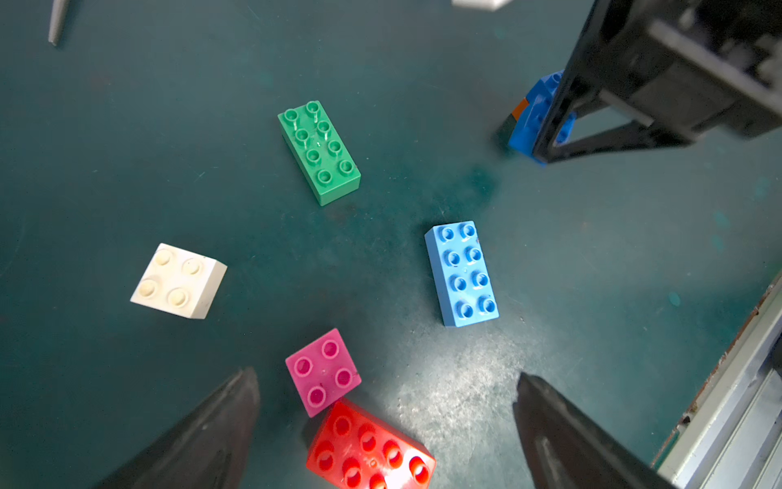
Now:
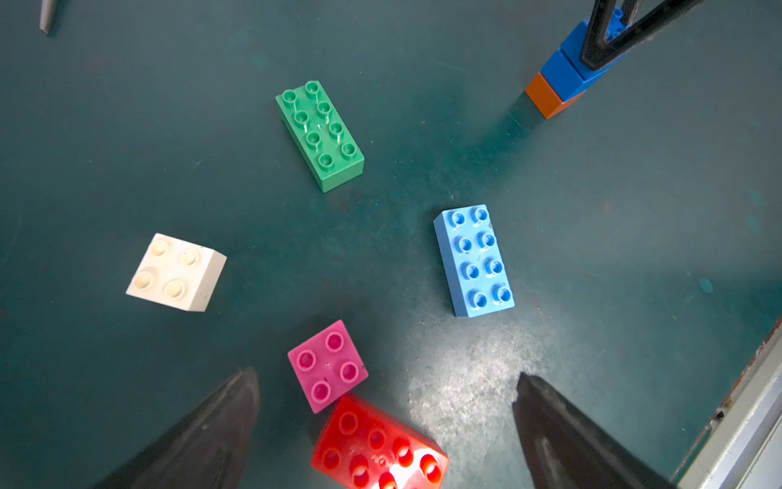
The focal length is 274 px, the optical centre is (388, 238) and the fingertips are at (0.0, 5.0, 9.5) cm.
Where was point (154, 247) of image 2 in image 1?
[158, 257]
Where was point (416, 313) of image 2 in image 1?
[407, 323]
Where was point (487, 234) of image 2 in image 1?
[474, 249]
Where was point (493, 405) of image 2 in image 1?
[478, 410]
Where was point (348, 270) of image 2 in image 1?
[343, 280]
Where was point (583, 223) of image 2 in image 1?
[563, 240]
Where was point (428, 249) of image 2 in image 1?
[419, 261]
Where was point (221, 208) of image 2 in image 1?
[223, 218]
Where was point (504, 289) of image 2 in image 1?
[489, 301]
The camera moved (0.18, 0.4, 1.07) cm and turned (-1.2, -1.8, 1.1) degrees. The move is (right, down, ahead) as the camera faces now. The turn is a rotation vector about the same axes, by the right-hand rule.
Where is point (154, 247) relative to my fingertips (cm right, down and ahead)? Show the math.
Same point in image 1: (158, 257)
Lens distortion: small
Corrected for the turn = (158, 257) rotated by (1.2, 1.8, -1.1) degrees = (173, 255)
Disparity in x = 173 - 154 = 19 px
Pixels from centre = 173 - 388 = -215 px
Depth = (focal length * move right - pixels from centre * move ahead) / disparity = (274 * 0.18 - (-215) * 1.07) / 19 = (49.32 - (-230.05)) / 19 = 279.37 / 19 = 14.7 cm
Right of the camera = (x - centre x) * depth / focal length = (154 - 388) * 14.7 / 274 = -12.6 cm
Down from the camera = (y - centre y) * depth / focal length = (247 - 238) * 14.7 / 274 = 0.5 cm
From the fingertips = (right, down, depth) - fingertips = (-12.6, 0.5, 14.7) - (0.0, 5.0, 9.5) = (-12.6, -4.5, 5.2) cm
Between the fingers? no
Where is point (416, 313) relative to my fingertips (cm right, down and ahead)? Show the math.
Same point in image 1: (407, 323)
Lens distortion: small
Corrected for the turn = (407, 323) rotated by (1.2, 1.8, -1.1) degrees = (417, 317)
Disparity in y = 317 - 313 = 4 px, too small to triangulate
Depth by eye ≈ 17.2 cm
Right of the camera ≈ 1.8 cm
Down from the camera ≈ 4.4 cm
From the fingertips = (right, down, depth) - fingertips = (1.8, 4.4, 17.2) - (0.0, 5.0, 9.5) = (1.8, -0.6, 7.7) cm
Between the fingers? no
